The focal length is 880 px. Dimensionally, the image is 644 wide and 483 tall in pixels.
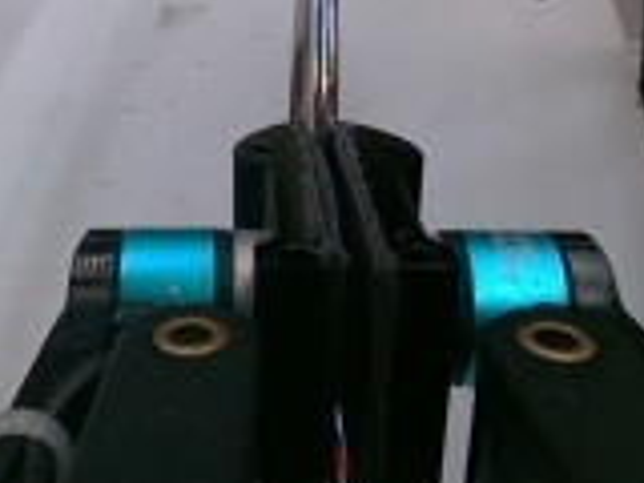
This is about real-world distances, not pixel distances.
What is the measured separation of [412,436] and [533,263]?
0.062 feet

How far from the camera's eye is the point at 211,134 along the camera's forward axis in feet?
1.20

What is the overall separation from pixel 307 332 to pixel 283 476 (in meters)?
0.01

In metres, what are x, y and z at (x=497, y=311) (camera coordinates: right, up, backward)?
(0.015, -0.006, -0.079)

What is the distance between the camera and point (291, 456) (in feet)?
0.27

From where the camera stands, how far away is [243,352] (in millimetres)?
68

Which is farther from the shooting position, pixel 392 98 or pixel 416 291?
pixel 392 98

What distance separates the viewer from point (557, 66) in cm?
40.5

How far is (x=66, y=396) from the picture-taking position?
70 mm

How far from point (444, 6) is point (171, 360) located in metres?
0.39

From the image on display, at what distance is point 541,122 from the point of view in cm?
38.3

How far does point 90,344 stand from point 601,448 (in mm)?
42

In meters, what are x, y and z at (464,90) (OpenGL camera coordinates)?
(0.062, 0.068, -0.391)

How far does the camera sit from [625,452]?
0.198 ft

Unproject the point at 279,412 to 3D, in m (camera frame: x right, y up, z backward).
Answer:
(-0.004, -0.015, -0.080)

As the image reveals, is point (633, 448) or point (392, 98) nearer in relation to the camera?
point (633, 448)

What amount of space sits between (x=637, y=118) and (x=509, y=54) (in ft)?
0.21

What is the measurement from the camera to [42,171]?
345 mm

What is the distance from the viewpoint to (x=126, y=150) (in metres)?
0.36

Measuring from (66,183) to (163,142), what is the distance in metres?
0.04
